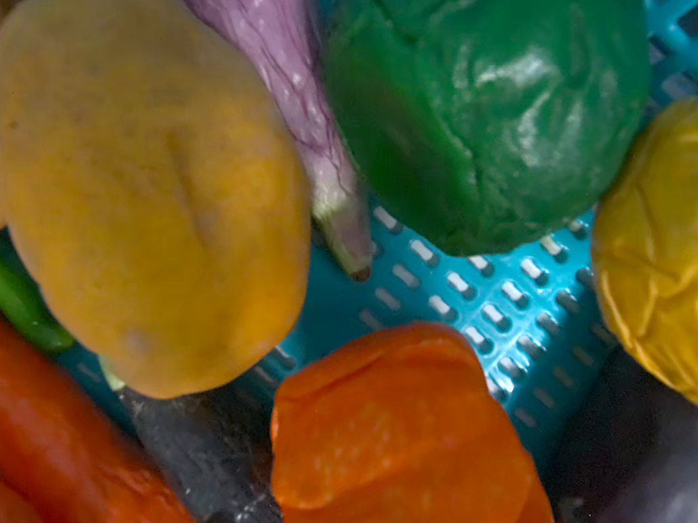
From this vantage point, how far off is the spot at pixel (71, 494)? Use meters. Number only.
0.129

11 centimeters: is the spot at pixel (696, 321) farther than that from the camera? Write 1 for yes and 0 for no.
0

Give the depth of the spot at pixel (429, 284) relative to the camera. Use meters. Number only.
0.145

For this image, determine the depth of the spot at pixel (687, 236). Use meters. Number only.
0.072

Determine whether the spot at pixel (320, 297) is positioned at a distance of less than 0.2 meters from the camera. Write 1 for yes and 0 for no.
1

